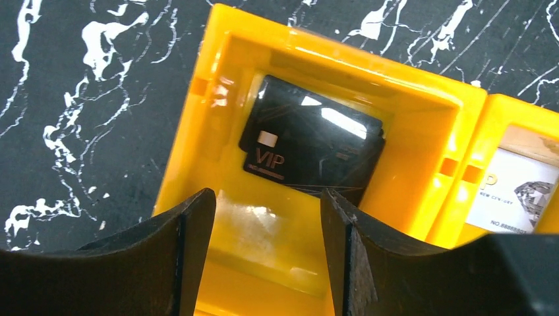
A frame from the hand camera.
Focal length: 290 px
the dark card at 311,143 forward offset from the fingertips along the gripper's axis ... 2.1 inches
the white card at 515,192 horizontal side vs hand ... Right
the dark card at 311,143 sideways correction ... 1.2 inches right
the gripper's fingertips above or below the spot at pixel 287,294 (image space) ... Above
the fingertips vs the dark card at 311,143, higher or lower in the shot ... Lower
